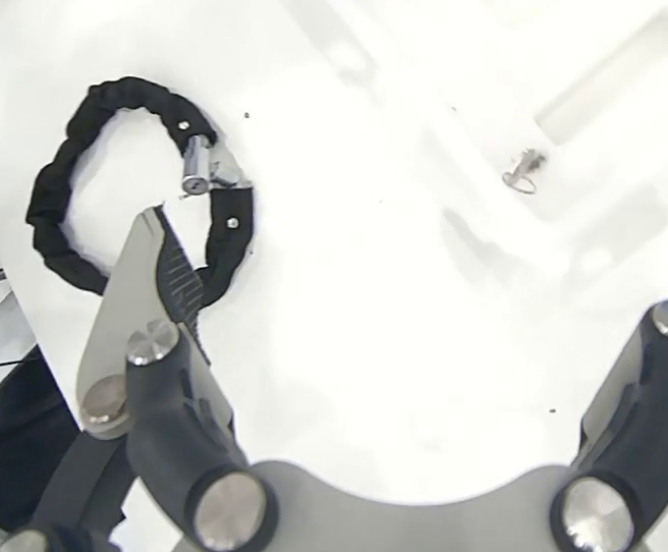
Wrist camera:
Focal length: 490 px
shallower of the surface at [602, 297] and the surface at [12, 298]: The surface at [602, 297]
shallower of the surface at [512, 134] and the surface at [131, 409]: The surface at [131, 409]
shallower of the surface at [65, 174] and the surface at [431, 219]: The surface at [431, 219]
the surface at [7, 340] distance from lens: 938 mm
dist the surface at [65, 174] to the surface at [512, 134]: 392 mm
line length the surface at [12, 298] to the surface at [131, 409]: 998 mm
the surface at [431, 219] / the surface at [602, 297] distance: 121 mm
